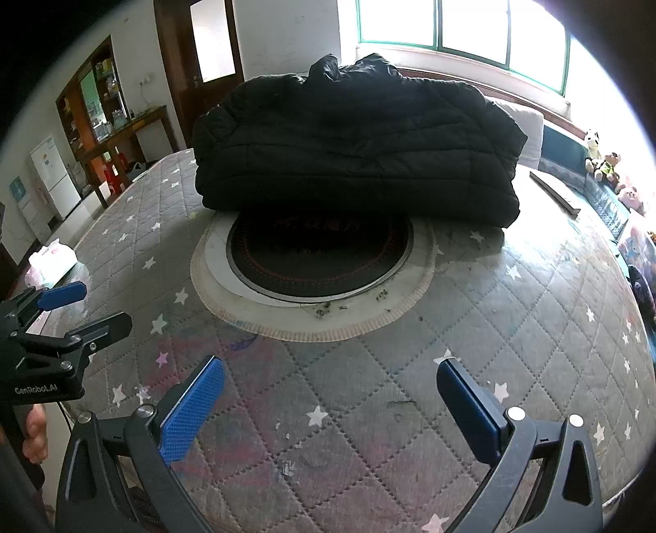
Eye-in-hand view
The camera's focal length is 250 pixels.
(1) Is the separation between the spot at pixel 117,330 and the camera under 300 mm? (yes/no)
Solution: yes
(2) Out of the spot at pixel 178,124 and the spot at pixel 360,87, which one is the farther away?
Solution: the spot at pixel 178,124
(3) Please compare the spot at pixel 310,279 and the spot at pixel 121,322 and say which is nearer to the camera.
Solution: the spot at pixel 121,322
